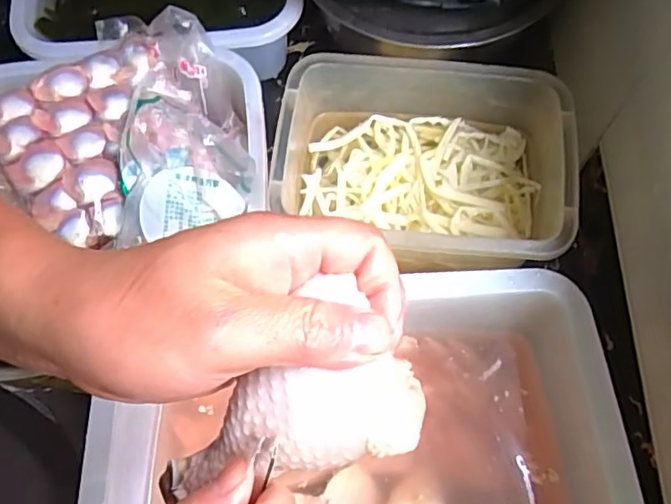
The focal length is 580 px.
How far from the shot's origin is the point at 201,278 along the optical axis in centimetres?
18.5

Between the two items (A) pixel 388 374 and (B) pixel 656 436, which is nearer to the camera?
(A) pixel 388 374

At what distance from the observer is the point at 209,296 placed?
0.183 m

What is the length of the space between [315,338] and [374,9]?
1.433ft

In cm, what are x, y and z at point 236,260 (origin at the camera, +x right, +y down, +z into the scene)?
(-3.2, 0.3, 19.1)

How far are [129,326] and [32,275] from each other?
46 millimetres

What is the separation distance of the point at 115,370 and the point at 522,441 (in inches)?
15.95

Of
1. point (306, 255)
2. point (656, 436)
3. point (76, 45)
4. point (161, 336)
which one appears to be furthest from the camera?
point (76, 45)

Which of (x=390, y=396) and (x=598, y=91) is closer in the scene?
(x=390, y=396)

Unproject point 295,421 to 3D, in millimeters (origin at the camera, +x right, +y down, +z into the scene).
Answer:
(-14, 60, 207)

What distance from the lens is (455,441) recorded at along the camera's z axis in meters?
0.509

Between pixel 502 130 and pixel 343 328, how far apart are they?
0.422 m

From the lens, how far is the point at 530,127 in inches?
20.50

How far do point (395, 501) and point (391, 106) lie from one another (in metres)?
0.360

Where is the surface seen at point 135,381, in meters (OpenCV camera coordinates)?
(-0.062, 0.040, 0.180)

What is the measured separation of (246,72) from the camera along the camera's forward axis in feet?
1.899

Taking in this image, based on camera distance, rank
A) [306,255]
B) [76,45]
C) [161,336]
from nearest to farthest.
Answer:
[161,336] < [306,255] < [76,45]

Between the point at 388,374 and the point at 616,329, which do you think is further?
the point at 616,329

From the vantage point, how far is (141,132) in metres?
0.510

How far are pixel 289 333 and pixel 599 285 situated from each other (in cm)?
45.5

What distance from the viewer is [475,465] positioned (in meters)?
0.500

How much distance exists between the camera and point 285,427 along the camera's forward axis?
20.7cm

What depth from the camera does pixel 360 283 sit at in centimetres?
20.9
